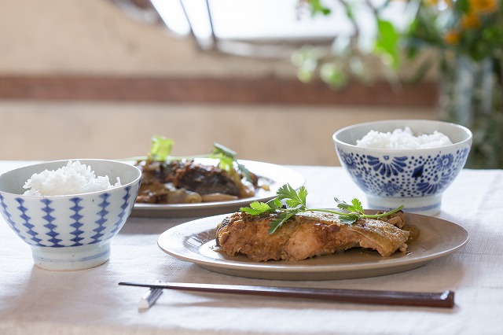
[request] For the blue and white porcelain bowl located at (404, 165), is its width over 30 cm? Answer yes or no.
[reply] No.
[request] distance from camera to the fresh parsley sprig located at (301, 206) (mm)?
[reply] 844 mm.
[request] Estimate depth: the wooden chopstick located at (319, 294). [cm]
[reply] 74.7 cm.
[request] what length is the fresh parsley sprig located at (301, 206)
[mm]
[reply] 119 mm.
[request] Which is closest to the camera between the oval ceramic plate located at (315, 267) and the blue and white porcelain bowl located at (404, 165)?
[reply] The oval ceramic plate.
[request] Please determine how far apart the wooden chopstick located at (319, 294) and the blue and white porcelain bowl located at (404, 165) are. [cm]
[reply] 21.6 cm.
